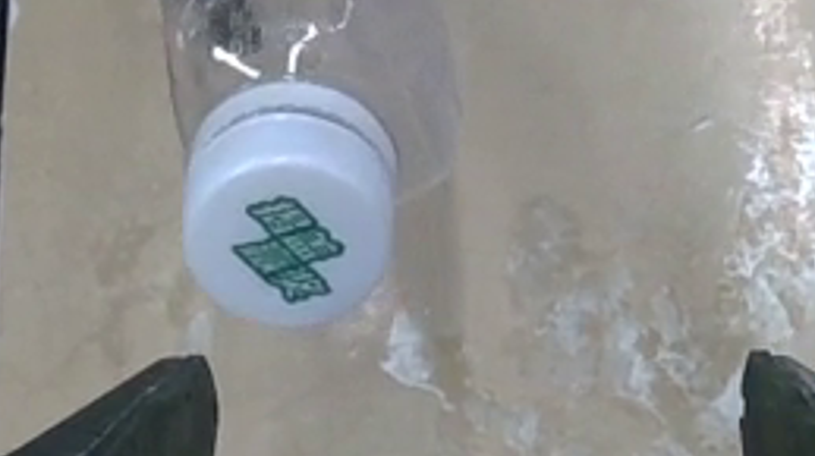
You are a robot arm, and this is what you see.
**Estimate the white cap @ (287, 218)'s real width, not how big it looks in the image. Answer in millimetres. Digits only.**
28

**How far off is the bottle @ (309, 58) from whoever took this picture (millimetres)? Digits only.**
187

**Tell me the distance from the viewpoint to the white cap @ (287, 218). Answer in millimetres. Digits only.**
167

